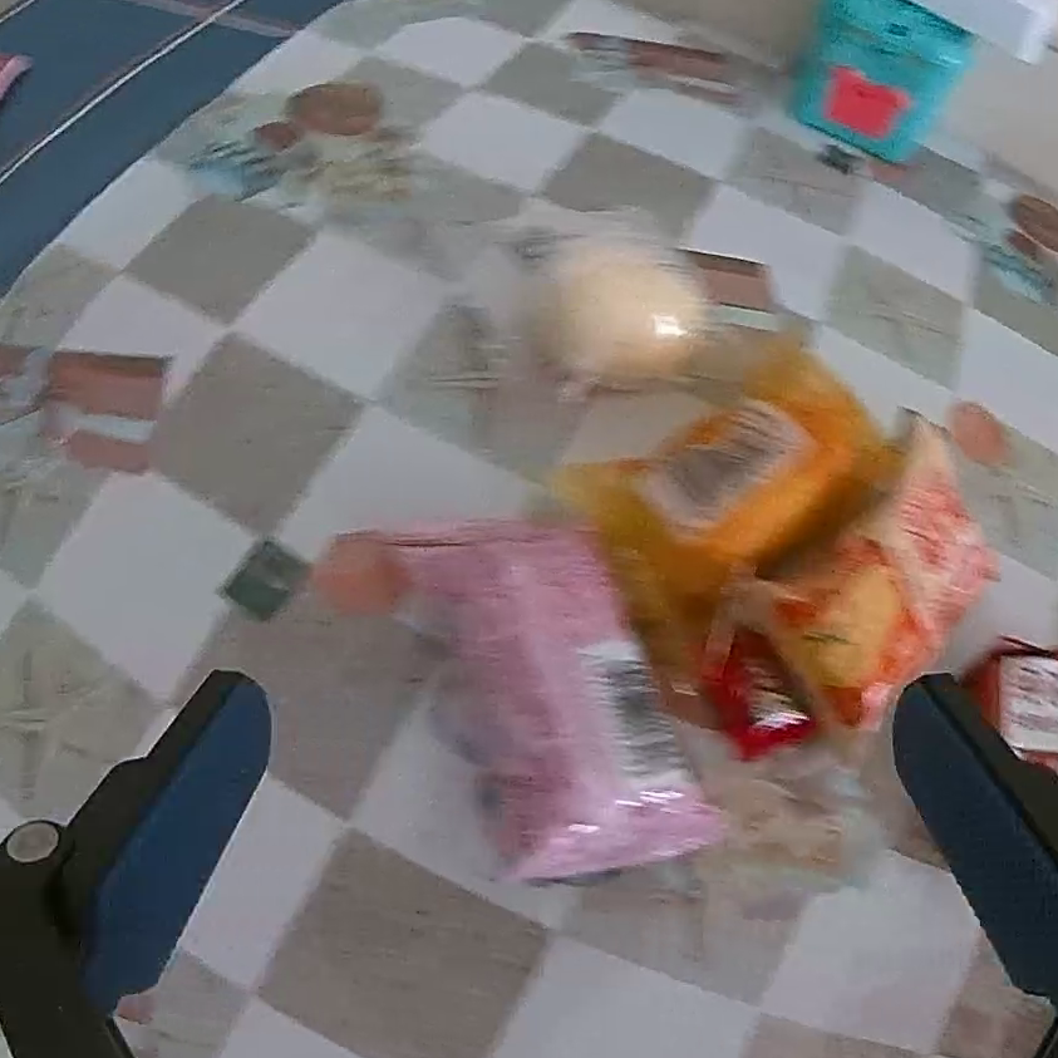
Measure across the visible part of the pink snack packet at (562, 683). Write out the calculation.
True span ≈ 5.1 cm
Edge pixels: (462, 719), (643, 655)
Span in pixels = √((643 − 462)² + (719 − 655)²) = 192 px
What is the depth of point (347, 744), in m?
0.208
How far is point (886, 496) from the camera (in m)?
0.229
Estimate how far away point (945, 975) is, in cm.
19.0
